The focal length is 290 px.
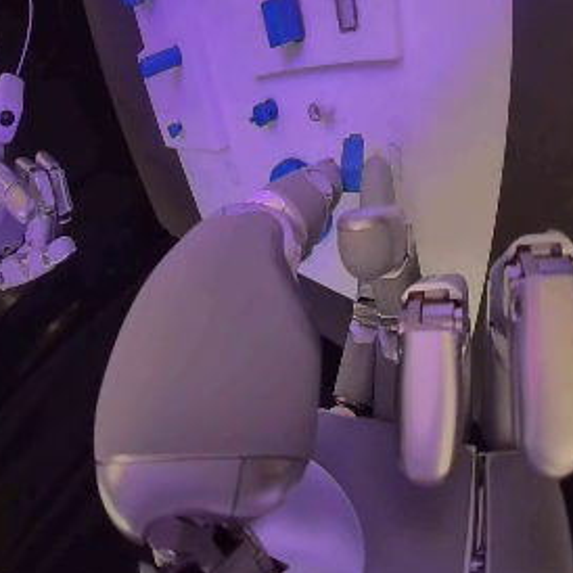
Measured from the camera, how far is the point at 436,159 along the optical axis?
132 millimetres

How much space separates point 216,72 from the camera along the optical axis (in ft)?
0.72

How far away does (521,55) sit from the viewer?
0.247ft

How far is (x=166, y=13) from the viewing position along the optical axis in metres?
0.23

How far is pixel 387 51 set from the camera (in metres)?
0.11

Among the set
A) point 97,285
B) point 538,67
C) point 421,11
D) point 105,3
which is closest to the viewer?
point 538,67

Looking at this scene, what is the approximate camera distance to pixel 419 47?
0.10 meters

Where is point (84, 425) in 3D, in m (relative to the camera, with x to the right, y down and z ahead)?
(-0.575, 0.322, 0.676)

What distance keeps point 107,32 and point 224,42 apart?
15.09 inches

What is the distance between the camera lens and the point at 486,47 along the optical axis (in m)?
0.08

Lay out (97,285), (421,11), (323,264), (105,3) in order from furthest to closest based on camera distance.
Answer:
(97,285) > (105,3) > (323,264) > (421,11)

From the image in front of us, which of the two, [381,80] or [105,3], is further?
[105,3]

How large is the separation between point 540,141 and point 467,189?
4.4 cm

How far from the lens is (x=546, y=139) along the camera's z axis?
8.5 cm

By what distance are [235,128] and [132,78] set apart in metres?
0.29

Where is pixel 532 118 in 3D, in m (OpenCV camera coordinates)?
(0.107, -0.058, 0.085)

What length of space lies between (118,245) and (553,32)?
1019mm

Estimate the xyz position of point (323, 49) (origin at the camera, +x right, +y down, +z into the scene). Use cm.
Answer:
(1.8, -10.5, 13.5)

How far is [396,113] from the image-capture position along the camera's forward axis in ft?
0.44

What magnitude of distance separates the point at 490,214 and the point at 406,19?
9.1cm

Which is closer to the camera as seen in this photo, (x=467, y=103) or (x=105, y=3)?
(x=467, y=103)

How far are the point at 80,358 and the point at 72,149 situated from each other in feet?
1.72

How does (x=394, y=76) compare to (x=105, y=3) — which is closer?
(x=394, y=76)
